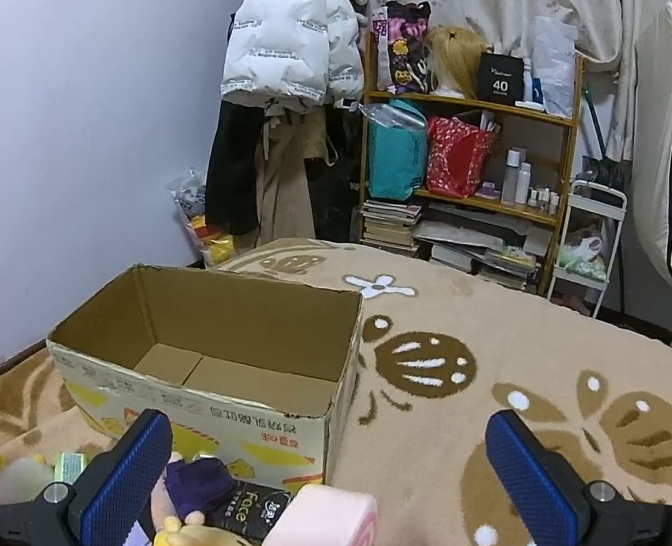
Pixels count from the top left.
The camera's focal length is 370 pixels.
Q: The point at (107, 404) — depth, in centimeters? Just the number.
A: 24.7
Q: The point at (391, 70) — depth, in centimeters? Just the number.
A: 107.0
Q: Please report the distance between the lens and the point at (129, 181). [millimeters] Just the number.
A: 1105
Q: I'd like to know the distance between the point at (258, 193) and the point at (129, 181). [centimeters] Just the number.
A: 45.9
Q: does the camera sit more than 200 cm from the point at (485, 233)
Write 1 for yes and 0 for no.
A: 0
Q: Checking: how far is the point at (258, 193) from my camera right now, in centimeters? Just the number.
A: 125.1
